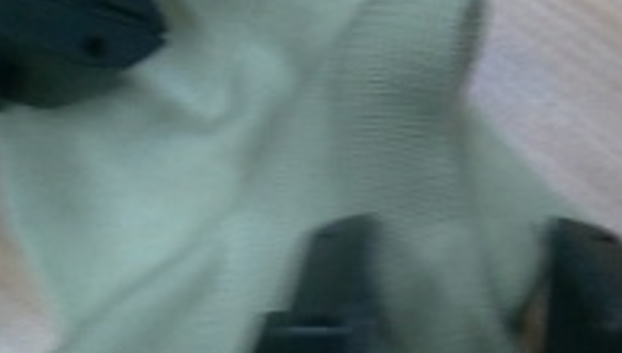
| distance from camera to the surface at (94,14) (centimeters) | 10.0 |
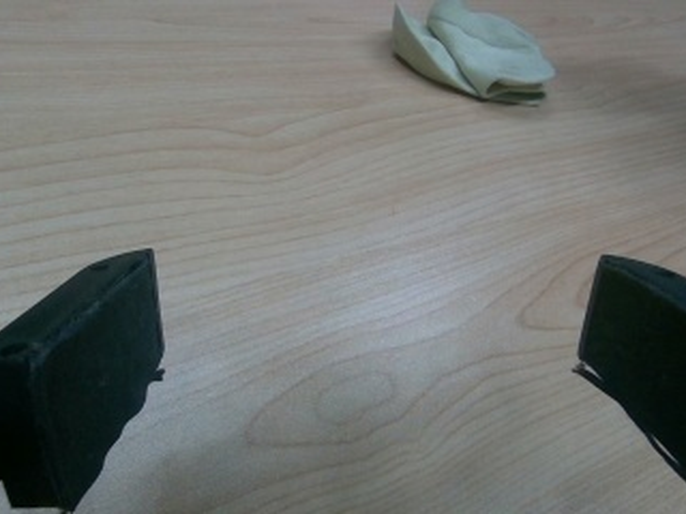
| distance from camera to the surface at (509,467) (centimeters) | 12.4 |
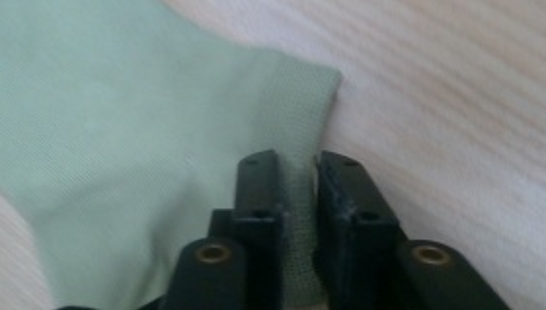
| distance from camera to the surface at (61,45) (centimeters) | 13.5 |
